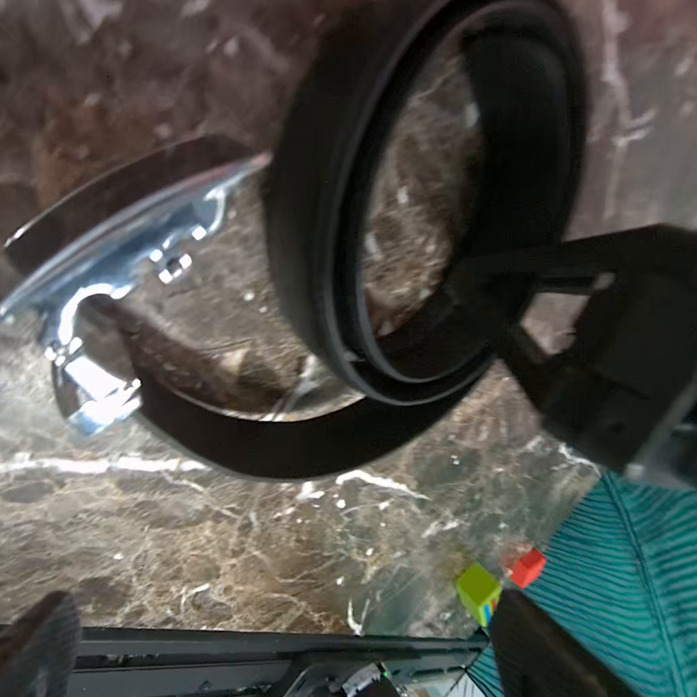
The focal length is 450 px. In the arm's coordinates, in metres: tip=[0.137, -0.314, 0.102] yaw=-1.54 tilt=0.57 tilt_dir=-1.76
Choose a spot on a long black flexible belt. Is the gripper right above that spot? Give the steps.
Long black flexible belt: at (416, 369)
Going straight down, the gripper lands at: (167, 424)
Error right in the image ≈ 0.092 m
Error up in the image ≈ -0.003 m
Image right, in the arm's axes = (cos(yaw), sin(yaw)) = (cos(-1.54), sin(-1.54)) = (0.031, -1.000)
Image up, in the arm's axes = (-sin(yaw), cos(yaw)) = (1.000, 0.031)
Move = error right * image right + error up * image up = 0.092 * (0.031, -1.000) + (-0.003) * (1.000, 0.031) = (0.000, -0.092) m
Goal = tip + move = (0.137, -0.314) + (0.000, -0.092) = (0.137, -0.406) m
Distance to move = sqrt(0.000^2 + (-0.092)^2) = 0.092 m
Lined up (within 0.02 m)? 0.092 >= 0.02, so no
